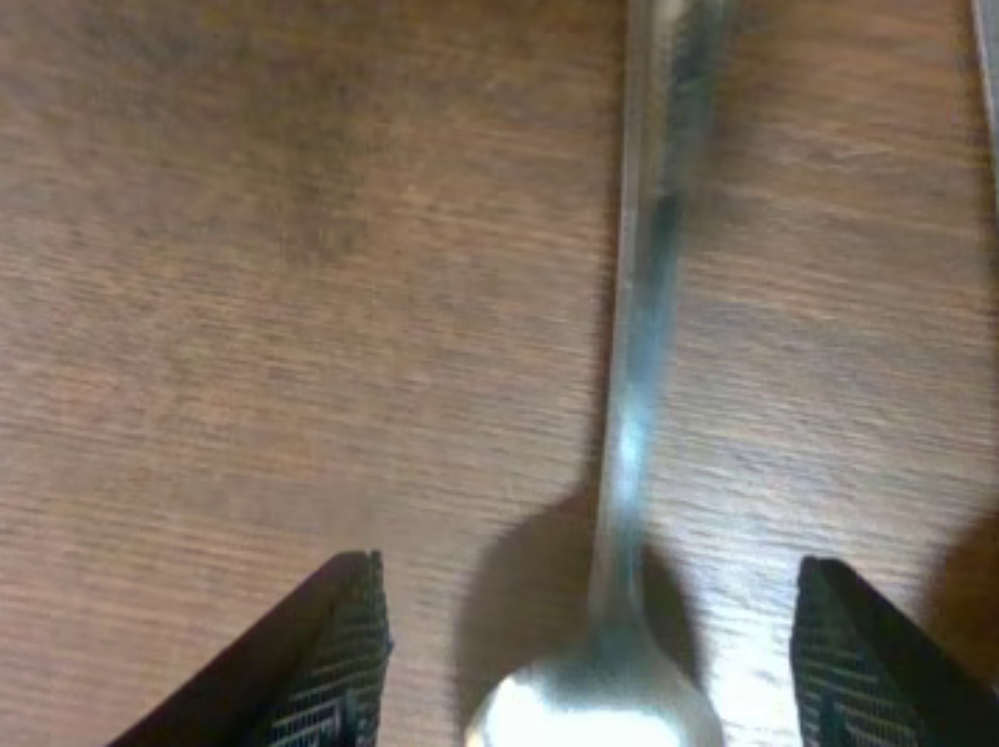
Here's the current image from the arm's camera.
1. How far is the spoon near column 603, row 712 beyond where the jaws currently end, along the gripper axis? I need it in cm.
2.0 cm
2. From what the wrist cam shows, up or down to be dead-on the spoon near column 603, row 712?
down
3. Relative to the gripper, how far over to the left or right is the spoon near column 603, row 712? I need it in cm.
0.3 cm right
